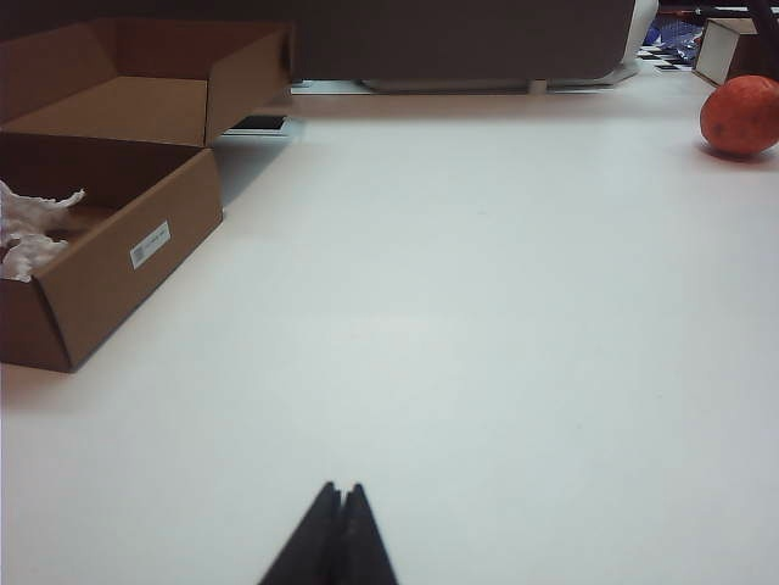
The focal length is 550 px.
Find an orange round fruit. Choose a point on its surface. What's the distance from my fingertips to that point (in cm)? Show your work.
Where the fingertips would meet: pixel (344, 506), depth ≈ 9.6 cm
Orange round fruit: pixel (739, 115), depth ≈ 52.6 cm
Ahead = object depth − fingertip depth = 52.6 − 9.6 = 43.0 cm
Right of the fingertips ≈ 33.4 cm
Down from the fingertips ≈ -20.3 cm
Straight-line distance = √(ahead² + right² + down²) = √(43.0² + 33.4² + (-20.3)²) = 58.1 cm
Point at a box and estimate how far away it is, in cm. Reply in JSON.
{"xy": [732, 51], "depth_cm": 72.7}
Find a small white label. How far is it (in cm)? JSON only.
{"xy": [155, 240], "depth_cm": 36.1}
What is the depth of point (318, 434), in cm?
27.1
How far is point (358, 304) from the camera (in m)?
0.358
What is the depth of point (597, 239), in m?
0.425
